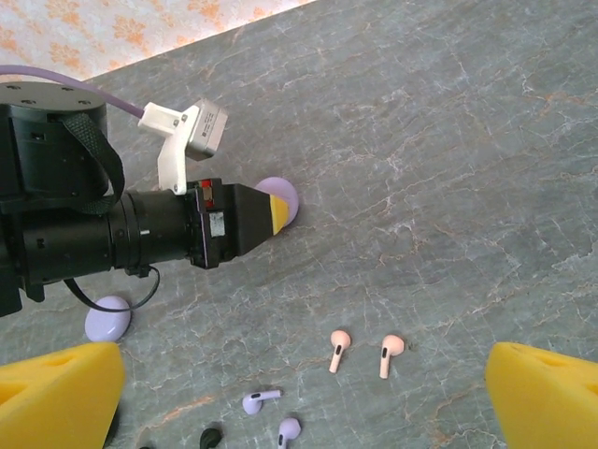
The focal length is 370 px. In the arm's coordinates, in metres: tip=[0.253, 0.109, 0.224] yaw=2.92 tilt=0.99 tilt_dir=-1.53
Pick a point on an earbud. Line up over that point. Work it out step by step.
Earbud: pixel (252, 401)
Where the gripper would land: (406, 393)
Error right in the image ≈ -0.121 m
Error up in the image ≈ -0.005 m
Image right, in the arm's axes = (cos(yaw), sin(yaw)) = (cos(2.92), sin(2.92)) = (-0.976, 0.220)
Image up, in the arm's axes = (-sin(yaw), cos(yaw)) = (-0.220, -0.976)
Move = error right × image right + error up × image up = -0.121 × (-0.976, 0.220) + (-0.005) × (-0.220, -0.976) = (0.119, -0.022) m
Target = tip + move = (0.253, 0.109) + (0.119, -0.022) = (0.372, 0.087) m
Length of the move = √(0.119² + (-0.022)²) = 0.121 m
Lined up before the move (within 0.02 m)? 0.121 ≥ 0.02, so no
